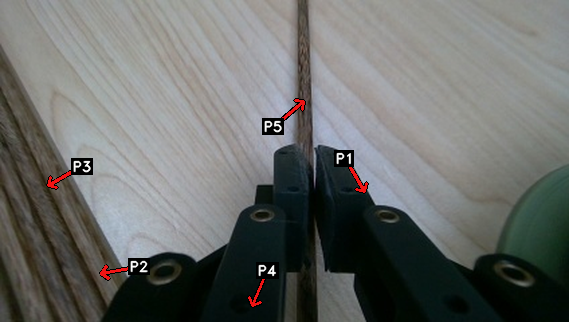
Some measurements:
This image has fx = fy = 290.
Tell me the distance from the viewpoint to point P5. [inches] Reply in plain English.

The camera is separated from point P5 by 5.3 in.

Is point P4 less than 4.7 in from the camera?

yep

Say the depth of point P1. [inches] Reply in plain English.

Point P1 appears at a camera distance of 3.0 in.

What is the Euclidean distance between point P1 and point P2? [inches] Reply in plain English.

Point P1 and point P2 sit about 3.6 in from each other.

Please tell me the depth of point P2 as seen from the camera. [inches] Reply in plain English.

The camera is separated from point P2 by 3.9 in.

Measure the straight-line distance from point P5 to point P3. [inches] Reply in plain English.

Between point P5 and point P3, the distance is 4.2 in.

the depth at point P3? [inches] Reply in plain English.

The range from the camera to point P3 is 4.3 in.

